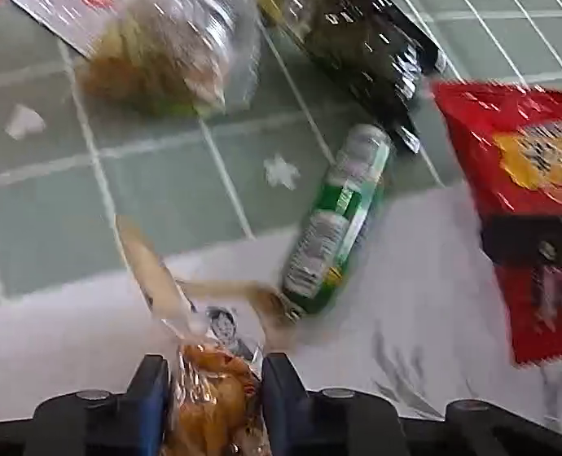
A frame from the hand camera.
Q: Give the depth of pixel (145, 192) relative to the camera. I need it in mm.
A: 225 millimeters
Q: Give the depth of pixel (55, 344) relative to the camera. I need it in mm.
A: 191 millimeters
Q: Please tell me whether pixel (120, 387) or pixel (410, 241) is farther from the camera.
A: pixel (410, 241)
Q: Which is farther from the spot the photo was taken from, pixel (205, 426) or pixel (295, 214)?
A: pixel (295, 214)
Q: Looking at this photo, what's the depth of pixel (300, 328) in mm?
A: 217 millimeters
